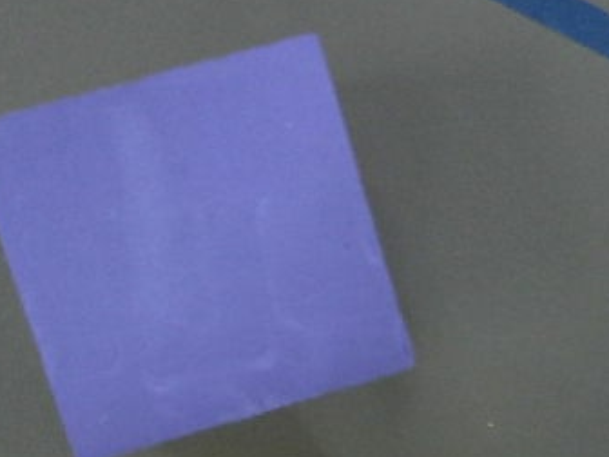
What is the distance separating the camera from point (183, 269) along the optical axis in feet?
0.462

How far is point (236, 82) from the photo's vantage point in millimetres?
142

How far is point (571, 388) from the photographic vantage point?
206mm

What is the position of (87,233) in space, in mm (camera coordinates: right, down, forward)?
(-36, 1, 140)

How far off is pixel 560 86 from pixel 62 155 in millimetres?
123

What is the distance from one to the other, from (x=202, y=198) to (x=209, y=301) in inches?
0.68

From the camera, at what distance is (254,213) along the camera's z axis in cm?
14.2

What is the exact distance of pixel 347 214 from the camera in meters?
0.143

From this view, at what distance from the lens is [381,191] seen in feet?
0.669

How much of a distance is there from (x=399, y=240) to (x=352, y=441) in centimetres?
5.1

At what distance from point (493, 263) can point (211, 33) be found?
0.285 feet

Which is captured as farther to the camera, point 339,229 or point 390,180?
point 390,180

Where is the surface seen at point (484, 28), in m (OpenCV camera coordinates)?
(0.043, -0.048, 0.205)

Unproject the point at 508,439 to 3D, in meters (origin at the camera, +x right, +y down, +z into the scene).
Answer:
(0.051, 0.053, 0.205)

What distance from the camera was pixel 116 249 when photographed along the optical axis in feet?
0.461

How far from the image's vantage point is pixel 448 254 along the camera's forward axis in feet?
0.672

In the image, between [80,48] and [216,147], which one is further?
[80,48]

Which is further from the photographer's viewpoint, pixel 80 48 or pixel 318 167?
pixel 80 48

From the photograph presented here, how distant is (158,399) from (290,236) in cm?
3.5

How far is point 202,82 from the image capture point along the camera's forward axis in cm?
14.2
